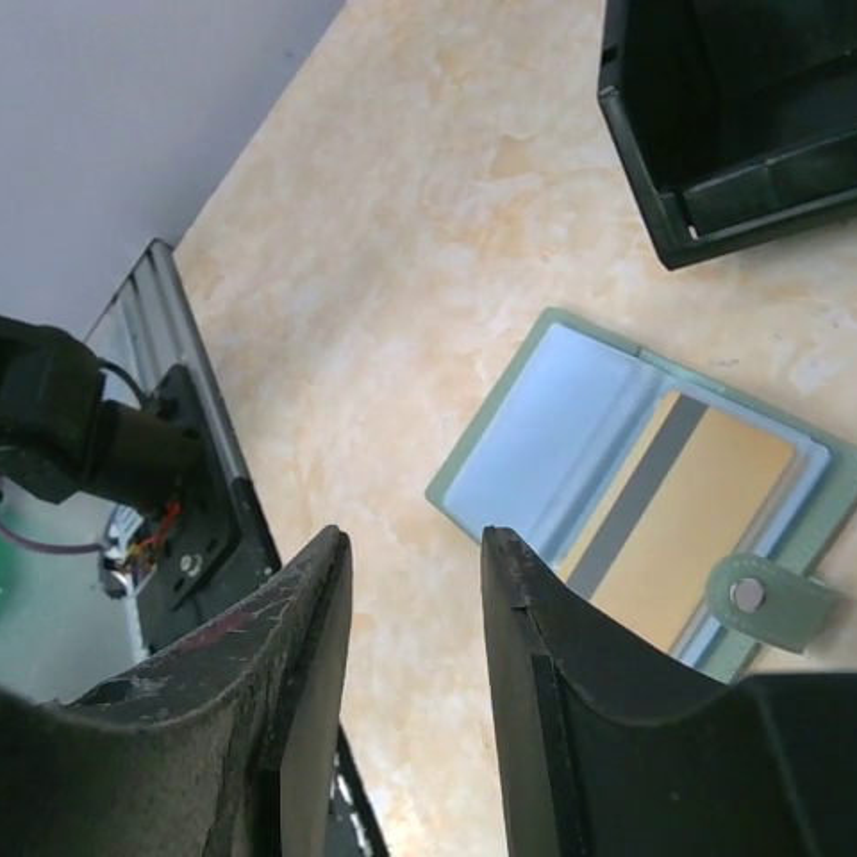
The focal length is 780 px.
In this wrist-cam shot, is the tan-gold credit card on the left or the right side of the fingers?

right

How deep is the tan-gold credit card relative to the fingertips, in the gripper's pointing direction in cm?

about 7.8 cm

